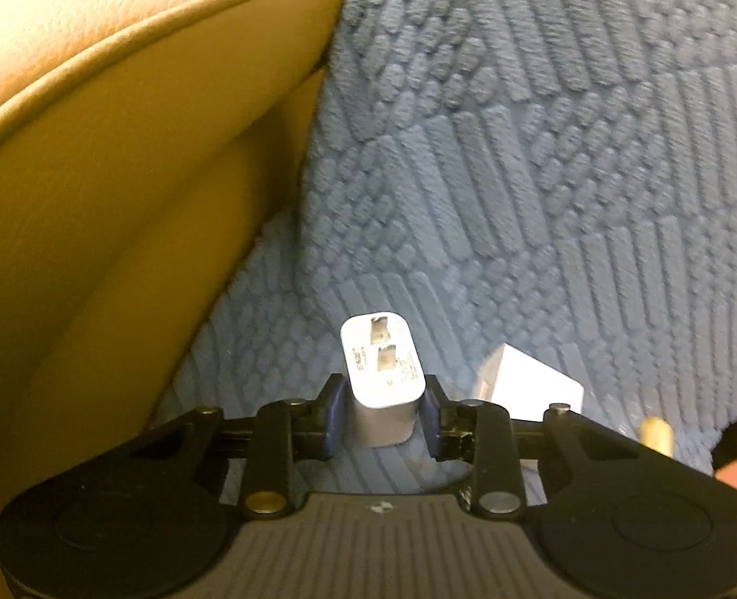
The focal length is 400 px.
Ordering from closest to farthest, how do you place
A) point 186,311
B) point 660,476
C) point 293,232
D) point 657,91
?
point 660,476, point 657,91, point 186,311, point 293,232

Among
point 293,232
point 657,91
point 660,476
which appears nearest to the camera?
point 660,476

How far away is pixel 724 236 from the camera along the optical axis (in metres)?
0.126

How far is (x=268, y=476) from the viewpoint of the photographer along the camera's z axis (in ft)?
0.230

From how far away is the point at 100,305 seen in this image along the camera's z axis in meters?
0.101

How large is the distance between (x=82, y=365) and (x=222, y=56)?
0.313 feet

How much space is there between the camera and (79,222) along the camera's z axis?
0.064 metres

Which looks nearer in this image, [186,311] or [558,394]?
[186,311]

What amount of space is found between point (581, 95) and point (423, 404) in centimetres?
12.5

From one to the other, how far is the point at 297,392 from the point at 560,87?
16.9cm

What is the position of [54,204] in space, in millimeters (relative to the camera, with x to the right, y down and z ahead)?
(-56, -17, 54)

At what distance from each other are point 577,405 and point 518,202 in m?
0.110

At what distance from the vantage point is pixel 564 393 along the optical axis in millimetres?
184

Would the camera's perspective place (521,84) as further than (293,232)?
No

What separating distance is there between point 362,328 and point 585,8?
0.471 ft

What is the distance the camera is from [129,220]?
0.086 metres

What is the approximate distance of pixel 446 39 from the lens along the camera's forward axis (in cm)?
11.4

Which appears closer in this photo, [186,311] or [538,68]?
[538,68]

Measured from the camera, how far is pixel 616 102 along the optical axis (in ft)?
0.365

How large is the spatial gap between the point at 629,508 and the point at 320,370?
0.509 feet

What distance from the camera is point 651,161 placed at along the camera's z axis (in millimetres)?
121

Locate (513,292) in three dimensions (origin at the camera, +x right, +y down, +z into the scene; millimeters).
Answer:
(67, -3, 178)

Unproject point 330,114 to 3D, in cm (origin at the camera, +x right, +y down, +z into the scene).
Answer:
(-1.5, -6.9, 13.8)
